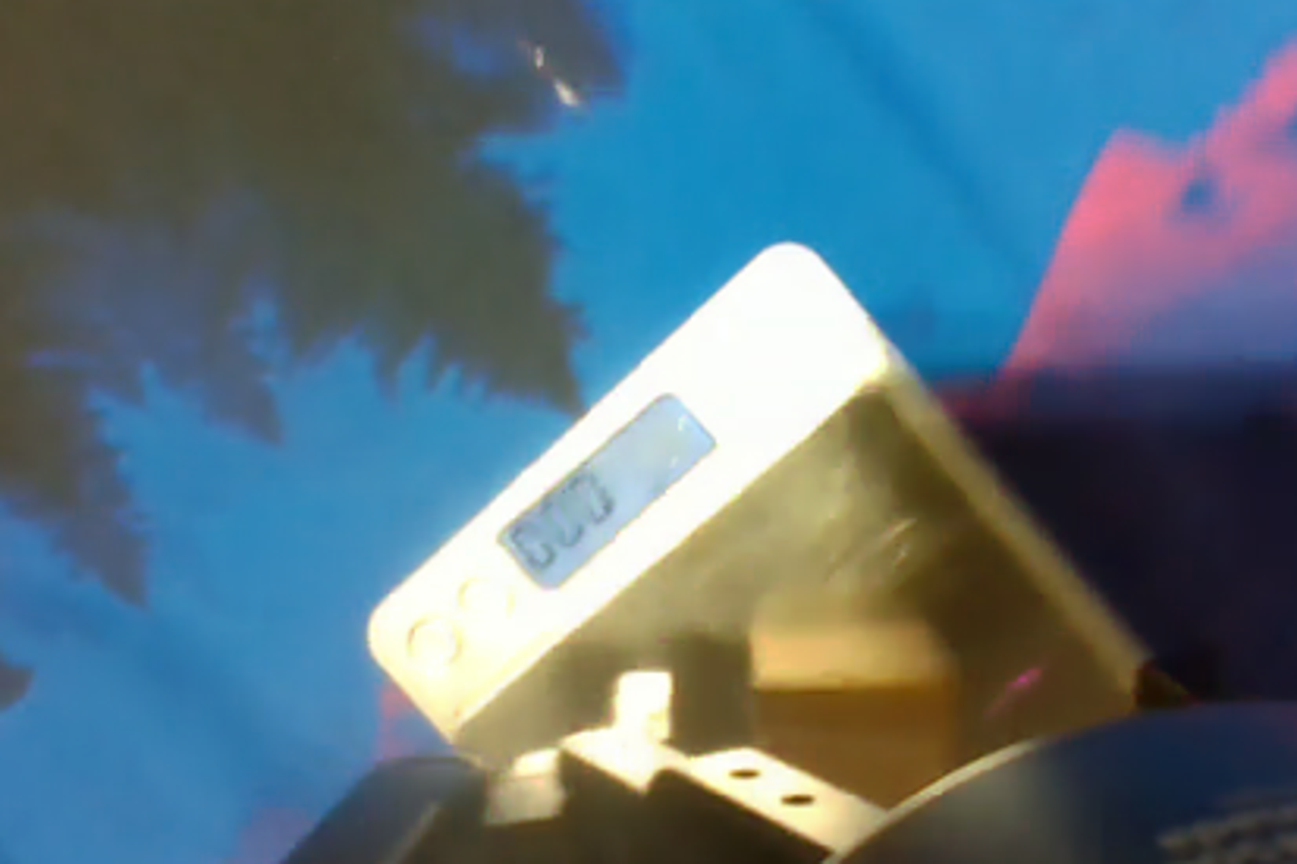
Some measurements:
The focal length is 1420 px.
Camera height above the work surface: 262 mm
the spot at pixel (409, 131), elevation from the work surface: 0 mm
